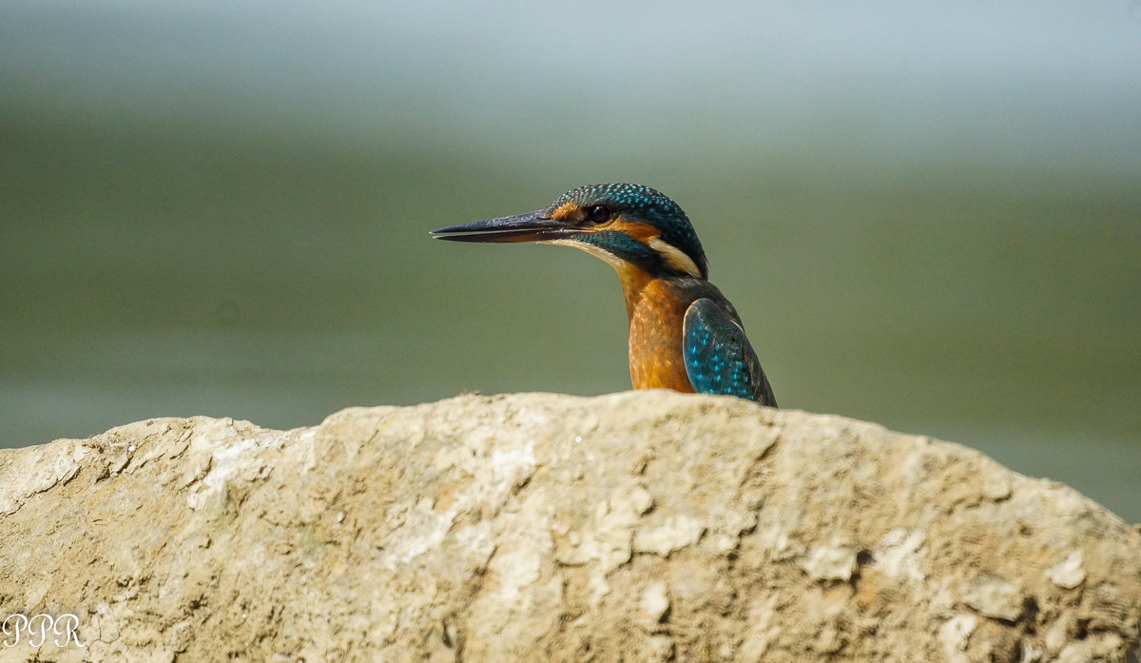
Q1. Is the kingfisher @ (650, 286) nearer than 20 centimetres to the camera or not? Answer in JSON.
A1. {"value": false}

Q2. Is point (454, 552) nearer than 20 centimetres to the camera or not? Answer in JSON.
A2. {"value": false}

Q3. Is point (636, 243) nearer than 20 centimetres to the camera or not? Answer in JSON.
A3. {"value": false}

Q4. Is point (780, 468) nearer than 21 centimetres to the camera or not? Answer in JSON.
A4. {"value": false}

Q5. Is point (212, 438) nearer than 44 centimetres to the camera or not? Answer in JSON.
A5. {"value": true}

